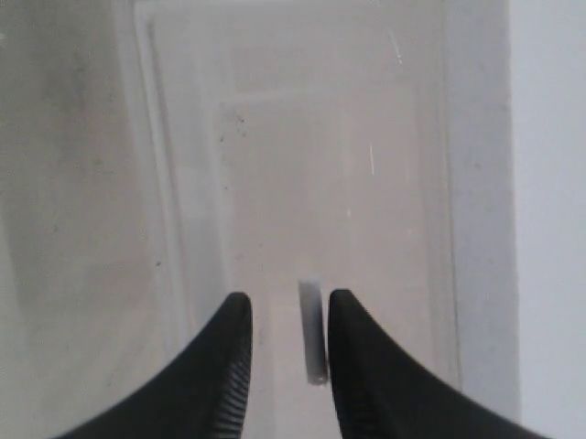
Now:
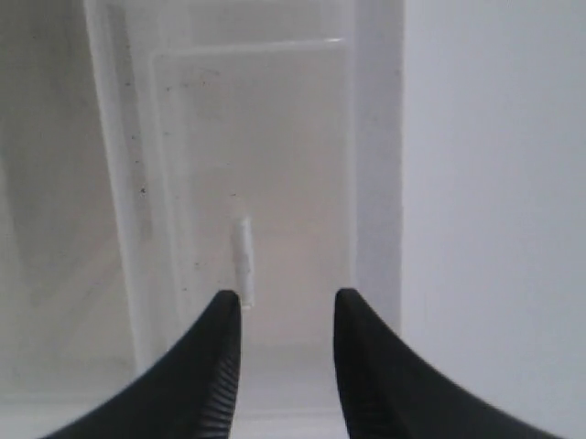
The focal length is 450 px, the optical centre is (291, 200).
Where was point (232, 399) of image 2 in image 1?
on the gripper
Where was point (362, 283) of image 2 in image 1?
[468, 361]
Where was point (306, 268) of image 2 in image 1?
hidden
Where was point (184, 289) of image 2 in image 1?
hidden
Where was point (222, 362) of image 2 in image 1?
on the gripper
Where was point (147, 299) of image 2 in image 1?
hidden
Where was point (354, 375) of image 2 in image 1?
on the gripper
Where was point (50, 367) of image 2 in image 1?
out of view
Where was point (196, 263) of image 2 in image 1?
hidden
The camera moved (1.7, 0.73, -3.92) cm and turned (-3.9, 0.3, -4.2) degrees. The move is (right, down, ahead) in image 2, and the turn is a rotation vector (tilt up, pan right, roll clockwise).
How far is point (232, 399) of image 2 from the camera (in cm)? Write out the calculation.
Match in image 1: it moves with the camera, so can't triangulate
Estimated depth: about 10.0 cm
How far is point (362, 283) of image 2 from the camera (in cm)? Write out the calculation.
Match in image 1: (468, 361)
Lens distortion: small
Corrected for the turn = (468, 361) rotated by (3.9, -0.3, 4.2) degrees = (451, 339)
Shift in x = 451 - 362 = 89 px
Pixels from centre = 451 - 291 = 160 px
Depth = (focal length * move right - pixels from centre * move ahead) / shift = (450 * 1.7 - 160 * (-3.92)) / 89 = (765 - (-627.2)) / 89 = 1392.2 / 89 = 15.6 cm
